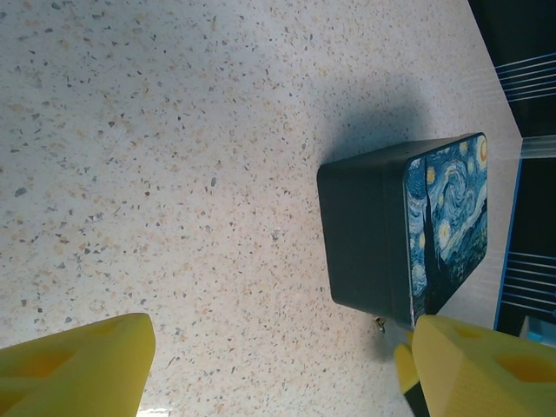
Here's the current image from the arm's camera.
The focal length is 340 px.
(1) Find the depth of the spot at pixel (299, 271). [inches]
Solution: About 10.4 inches
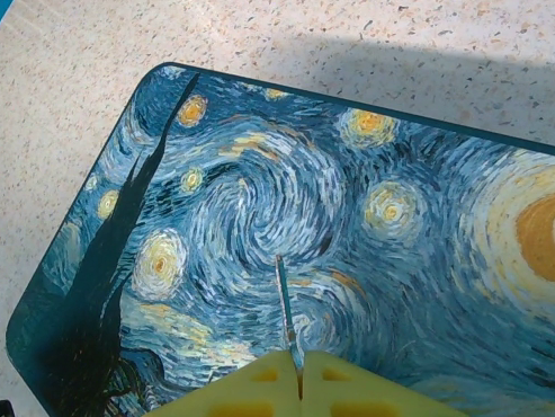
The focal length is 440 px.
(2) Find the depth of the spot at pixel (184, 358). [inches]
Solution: About 5.0 inches
